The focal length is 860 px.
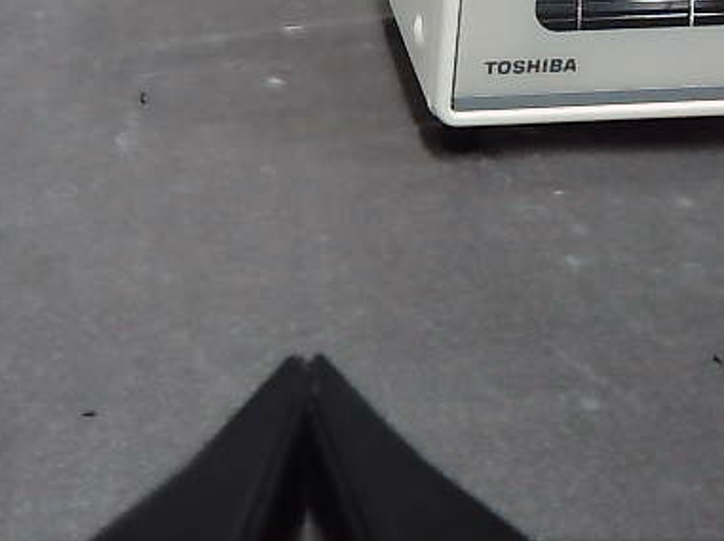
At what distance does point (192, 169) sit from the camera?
411mm

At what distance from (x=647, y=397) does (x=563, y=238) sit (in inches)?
3.64

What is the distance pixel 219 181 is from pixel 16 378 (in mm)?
144

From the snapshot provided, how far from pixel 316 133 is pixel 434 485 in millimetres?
362

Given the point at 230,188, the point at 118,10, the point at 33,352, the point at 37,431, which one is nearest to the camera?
the point at 37,431

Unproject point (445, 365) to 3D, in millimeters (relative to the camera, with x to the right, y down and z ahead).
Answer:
(29, 33, 308)

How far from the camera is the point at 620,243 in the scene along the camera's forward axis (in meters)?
0.37

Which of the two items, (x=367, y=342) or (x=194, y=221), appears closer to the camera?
(x=367, y=342)

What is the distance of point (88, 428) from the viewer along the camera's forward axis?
0.28 meters

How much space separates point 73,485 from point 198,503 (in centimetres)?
19.2

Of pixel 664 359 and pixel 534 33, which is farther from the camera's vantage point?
pixel 534 33

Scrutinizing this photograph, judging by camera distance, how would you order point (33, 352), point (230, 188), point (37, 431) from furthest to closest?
point (230, 188) → point (33, 352) → point (37, 431)

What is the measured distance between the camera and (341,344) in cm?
31.4

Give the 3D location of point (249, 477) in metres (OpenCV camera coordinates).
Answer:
(-0.012, 0.022, 0.093)

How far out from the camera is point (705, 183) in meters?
0.41

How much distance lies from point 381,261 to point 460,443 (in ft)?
0.32

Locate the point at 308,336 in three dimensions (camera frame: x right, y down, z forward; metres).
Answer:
(-0.020, 0.024, 0.317)

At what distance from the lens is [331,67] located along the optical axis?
1.664 feet

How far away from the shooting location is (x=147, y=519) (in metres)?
0.09

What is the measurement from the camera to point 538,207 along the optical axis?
1.281ft

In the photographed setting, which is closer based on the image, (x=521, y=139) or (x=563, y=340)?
(x=563, y=340)

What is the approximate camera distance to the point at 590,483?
0.27m

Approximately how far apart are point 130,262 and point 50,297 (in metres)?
0.04
